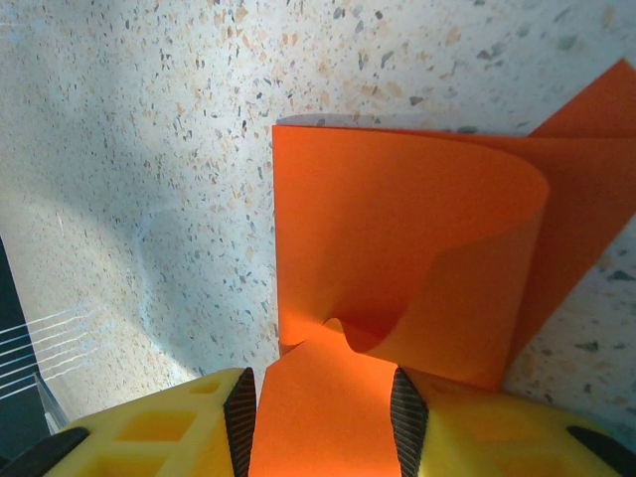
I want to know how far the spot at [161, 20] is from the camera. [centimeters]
about 12.8 cm

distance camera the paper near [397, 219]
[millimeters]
about 81 mm

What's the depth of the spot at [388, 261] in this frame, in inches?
about 3.3 in

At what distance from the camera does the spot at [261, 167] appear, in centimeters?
about 11.0 cm

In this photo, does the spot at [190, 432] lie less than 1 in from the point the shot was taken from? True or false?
false

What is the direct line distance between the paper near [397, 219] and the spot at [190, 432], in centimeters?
about 5.5 cm

